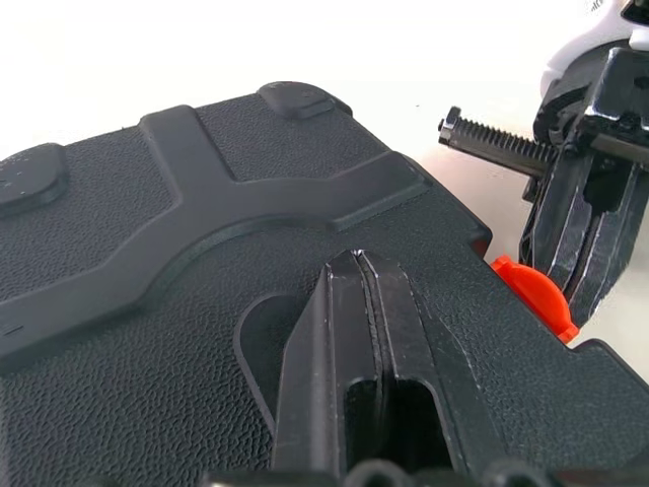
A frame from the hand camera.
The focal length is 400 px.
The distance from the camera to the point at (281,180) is 12.7 centimeters.
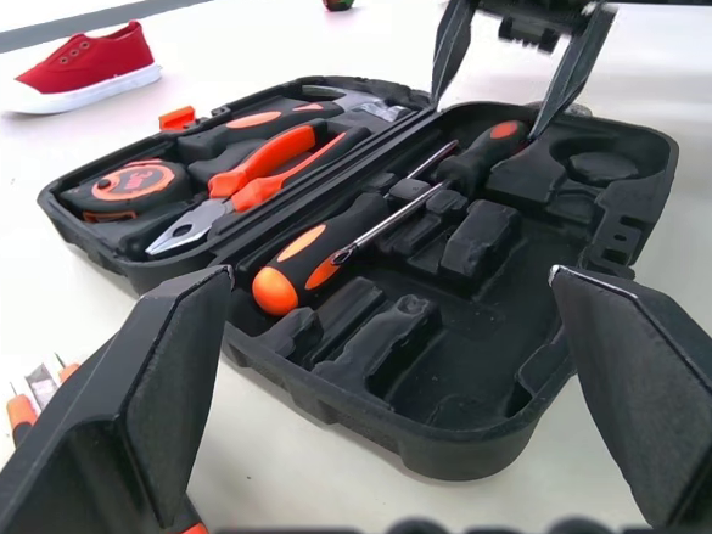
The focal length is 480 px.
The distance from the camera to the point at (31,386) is 19.3 centimeters.
